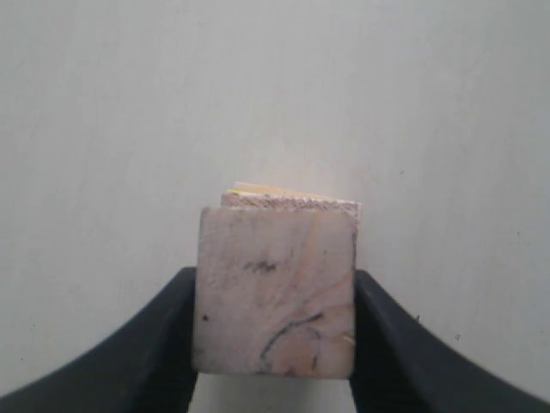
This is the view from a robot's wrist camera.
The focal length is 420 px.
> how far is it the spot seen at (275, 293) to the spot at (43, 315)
about 0.302 m
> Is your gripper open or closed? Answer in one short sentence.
It is closed around an object.
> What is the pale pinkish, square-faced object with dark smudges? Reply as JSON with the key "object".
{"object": "block"}
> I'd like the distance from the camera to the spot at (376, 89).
about 0.348 m
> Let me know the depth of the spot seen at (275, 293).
about 0.100 m
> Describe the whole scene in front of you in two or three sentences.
Two dark gripper fingers reach in from the bottom of the view and hold a worn, pale pink block with dark marks on its face. Behind it, the edges of something pinkish and yellowish peek out. The rest of the view is a plain light grey surface with a few tiny dark specks.
